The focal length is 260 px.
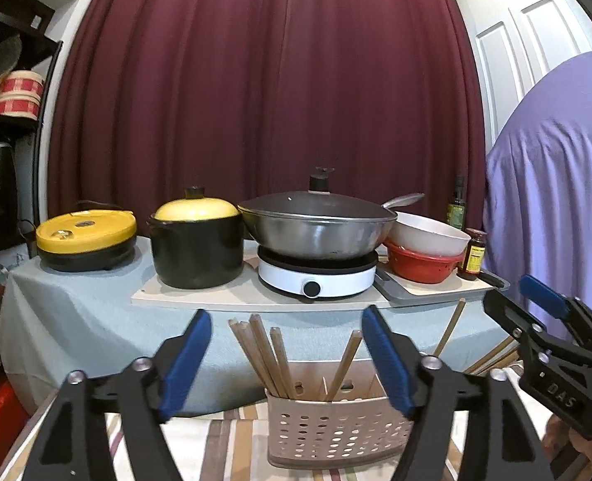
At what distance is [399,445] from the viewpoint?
0.23 meters

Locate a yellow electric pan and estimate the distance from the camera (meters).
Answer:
(84, 238), 0.405 meters

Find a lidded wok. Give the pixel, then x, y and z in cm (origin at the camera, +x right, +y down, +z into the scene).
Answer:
(315, 225), at (3.1, -2.3, 39.7)

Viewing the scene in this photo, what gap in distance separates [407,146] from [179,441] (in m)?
1.05

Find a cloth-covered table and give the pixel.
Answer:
[75,312]

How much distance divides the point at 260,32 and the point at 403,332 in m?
1.02

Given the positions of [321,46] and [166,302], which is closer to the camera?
[166,302]

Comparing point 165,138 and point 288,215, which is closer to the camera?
point 288,215

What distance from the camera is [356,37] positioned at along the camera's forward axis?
0.71 meters

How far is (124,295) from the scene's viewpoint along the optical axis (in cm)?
41.7

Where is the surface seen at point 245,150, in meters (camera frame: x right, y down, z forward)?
(-0.170, -0.308, 0.820)

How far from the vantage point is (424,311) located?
0.46 meters

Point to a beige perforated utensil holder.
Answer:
(340,433)

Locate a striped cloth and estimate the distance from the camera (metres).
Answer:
(220, 449), 0.240 metres

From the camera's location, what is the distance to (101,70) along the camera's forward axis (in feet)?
1.99

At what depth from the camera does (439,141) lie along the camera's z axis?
0.82 metres

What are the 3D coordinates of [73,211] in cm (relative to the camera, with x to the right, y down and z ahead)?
(-85.9, -12.1, 70.1)

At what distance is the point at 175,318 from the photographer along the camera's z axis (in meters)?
0.40

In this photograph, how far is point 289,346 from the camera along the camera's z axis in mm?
372

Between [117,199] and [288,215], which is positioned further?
[117,199]

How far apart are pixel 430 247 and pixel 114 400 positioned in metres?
0.55

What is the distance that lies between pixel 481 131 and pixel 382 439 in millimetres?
979
